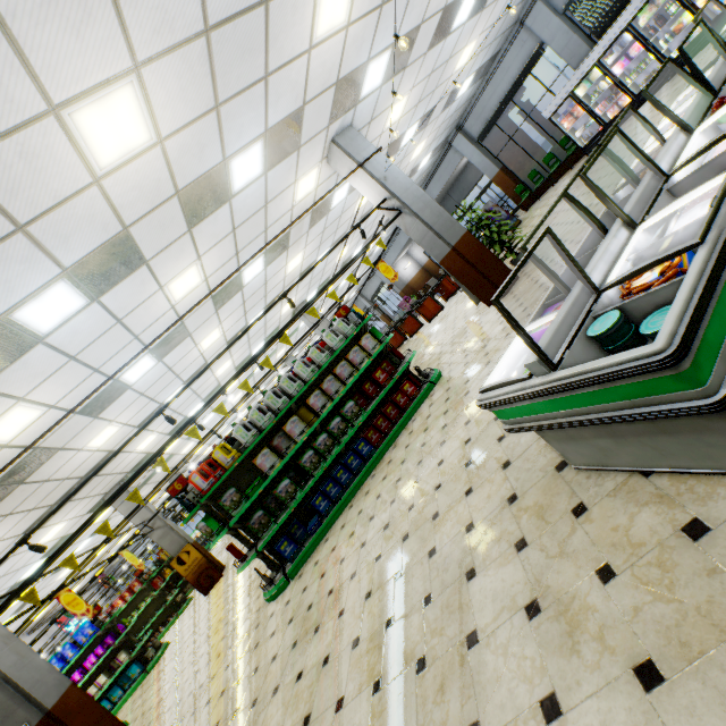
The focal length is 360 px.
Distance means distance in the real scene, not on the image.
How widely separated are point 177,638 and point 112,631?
1989 mm

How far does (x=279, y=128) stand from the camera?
5.99 metres

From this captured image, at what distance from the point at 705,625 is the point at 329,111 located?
8.18 metres

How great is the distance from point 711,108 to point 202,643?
11077mm

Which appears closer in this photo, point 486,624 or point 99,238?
point 486,624

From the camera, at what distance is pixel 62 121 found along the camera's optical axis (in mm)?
3305

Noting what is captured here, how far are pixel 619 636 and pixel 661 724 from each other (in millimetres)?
302

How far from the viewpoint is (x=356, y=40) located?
5980 millimetres

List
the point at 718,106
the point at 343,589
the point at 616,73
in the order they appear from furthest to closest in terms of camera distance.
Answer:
the point at 616,73 > the point at 343,589 > the point at 718,106

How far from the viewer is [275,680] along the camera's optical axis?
3795 millimetres

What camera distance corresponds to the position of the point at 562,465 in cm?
256

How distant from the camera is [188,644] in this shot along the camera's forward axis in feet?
29.0

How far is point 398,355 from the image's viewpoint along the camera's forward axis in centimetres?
789

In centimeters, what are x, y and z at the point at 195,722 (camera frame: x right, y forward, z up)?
(-221, 479, -474)

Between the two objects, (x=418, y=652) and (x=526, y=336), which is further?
(x=418, y=652)

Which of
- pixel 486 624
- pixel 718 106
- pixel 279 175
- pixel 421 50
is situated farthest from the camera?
pixel 421 50

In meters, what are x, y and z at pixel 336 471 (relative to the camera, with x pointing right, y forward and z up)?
(-0.47, 6.41, -1.91)

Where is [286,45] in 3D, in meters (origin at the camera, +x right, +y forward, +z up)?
(-1.02, 4.83, 4.22)

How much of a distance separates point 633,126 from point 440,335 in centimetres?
765

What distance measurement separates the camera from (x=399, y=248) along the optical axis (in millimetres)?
25344

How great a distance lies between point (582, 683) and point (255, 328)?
42.9 ft

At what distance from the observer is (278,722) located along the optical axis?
3172 mm
